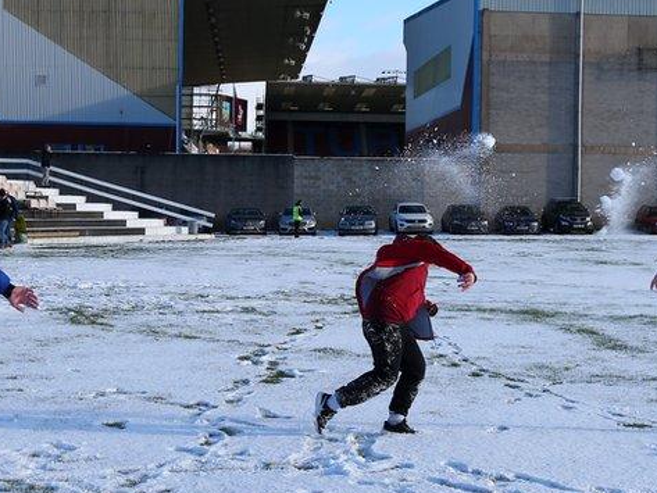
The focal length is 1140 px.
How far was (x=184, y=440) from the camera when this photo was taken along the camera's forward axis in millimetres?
7056

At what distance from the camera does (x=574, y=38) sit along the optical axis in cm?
5075

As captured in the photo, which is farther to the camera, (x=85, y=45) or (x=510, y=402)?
(x=85, y=45)

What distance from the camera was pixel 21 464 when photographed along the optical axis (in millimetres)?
6355

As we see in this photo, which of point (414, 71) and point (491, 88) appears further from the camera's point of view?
point (414, 71)

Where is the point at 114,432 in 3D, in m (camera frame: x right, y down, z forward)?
(-1.37, 1.19, 7.29)

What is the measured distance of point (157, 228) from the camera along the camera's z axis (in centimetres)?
3791

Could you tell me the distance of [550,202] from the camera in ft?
159

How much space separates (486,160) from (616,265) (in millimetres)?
25033

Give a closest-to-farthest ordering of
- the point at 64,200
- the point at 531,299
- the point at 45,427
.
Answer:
1. the point at 45,427
2. the point at 531,299
3. the point at 64,200

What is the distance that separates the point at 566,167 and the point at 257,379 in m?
43.3

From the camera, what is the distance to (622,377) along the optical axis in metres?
9.80

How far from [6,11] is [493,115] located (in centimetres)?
2113

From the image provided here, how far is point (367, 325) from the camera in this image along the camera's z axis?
7.18 m

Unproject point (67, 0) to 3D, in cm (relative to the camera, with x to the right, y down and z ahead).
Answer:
(-1038, -978, 4510)

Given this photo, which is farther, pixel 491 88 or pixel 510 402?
pixel 491 88

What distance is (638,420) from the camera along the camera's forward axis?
7875 millimetres

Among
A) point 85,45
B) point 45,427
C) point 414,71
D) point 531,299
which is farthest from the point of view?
point 414,71

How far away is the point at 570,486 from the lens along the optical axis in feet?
19.7

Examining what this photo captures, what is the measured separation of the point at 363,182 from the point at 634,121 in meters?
12.6

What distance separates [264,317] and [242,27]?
165 feet

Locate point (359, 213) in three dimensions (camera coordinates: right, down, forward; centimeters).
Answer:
(120, -131, 4467)

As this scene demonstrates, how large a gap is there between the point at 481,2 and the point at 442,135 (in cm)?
706
